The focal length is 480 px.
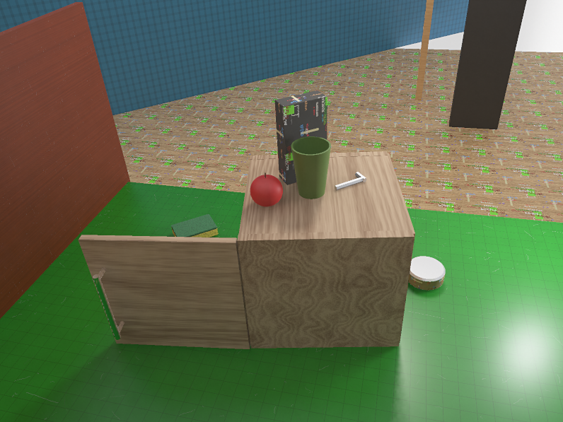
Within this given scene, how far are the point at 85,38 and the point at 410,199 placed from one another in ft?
6.847

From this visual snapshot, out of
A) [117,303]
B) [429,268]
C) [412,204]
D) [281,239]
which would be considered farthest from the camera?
[412,204]

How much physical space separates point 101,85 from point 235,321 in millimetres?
821

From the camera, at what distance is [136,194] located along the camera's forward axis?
147.6 cm

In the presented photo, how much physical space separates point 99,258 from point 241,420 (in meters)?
0.382

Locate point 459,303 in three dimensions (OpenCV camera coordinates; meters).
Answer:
(0.387, 0.201, 1.051)

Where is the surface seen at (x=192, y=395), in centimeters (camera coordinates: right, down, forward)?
(-16.5, 34.2, 89.7)

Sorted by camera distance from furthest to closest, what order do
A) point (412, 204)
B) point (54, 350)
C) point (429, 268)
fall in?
point (412, 204) > point (429, 268) > point (54, 350)

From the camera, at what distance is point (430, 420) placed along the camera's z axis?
835 mm

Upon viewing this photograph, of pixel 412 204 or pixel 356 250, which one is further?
pixel 412 204

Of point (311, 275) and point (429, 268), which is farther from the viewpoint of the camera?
point (429, 268)

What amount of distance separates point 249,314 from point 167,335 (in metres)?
0.184

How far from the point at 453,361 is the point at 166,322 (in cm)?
56.2

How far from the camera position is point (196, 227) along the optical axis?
1.280 m

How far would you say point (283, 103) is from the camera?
0.873 m

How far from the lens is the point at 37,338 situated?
3.374 ft

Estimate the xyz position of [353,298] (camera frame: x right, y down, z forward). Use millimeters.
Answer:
(134, 162, 892)

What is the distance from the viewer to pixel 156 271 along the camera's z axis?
871 mm

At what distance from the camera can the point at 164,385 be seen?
918 mm

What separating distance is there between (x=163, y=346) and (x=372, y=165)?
57.0cm

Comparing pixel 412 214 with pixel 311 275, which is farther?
pixel 412 214

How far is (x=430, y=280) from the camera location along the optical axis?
3.502 feet

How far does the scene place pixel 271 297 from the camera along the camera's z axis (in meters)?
0.895
